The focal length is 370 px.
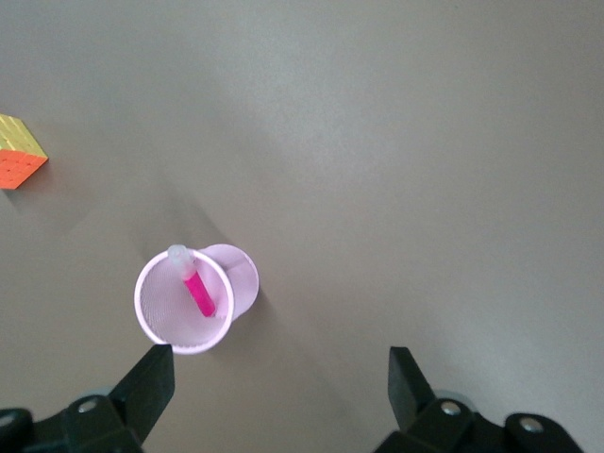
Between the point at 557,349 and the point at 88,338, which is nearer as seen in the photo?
the point at 557,349

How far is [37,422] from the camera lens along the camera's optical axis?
0.105 meters

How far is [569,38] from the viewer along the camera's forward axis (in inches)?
13.51

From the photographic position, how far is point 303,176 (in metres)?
0.385

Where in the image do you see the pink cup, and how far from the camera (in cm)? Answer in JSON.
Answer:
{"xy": [241, 277], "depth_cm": 35.3}

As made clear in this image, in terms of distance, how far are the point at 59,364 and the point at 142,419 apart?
1.325 ft

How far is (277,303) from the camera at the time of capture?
395 millimetres

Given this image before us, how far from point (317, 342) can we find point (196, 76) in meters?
0.315

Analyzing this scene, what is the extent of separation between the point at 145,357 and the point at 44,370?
41.2 centimetres

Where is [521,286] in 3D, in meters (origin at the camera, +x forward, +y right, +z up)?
(0.360, 0.215, -0.055)

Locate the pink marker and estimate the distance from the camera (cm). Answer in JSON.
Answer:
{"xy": [199, 295], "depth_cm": 35.1}

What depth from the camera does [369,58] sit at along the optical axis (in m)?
0.370

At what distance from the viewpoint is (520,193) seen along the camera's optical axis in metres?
0.356

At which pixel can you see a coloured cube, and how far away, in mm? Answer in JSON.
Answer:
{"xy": [19, 163], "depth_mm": 401}

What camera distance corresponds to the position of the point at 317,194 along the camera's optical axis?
0.384 m

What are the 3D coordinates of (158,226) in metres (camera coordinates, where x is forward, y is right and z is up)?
(0.410, -0.164, 0.005)

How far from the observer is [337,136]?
1.241 ft

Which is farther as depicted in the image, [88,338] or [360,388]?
[88,338]

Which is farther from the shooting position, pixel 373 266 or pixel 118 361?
pixel 118 361

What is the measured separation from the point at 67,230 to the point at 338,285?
1.054 feet
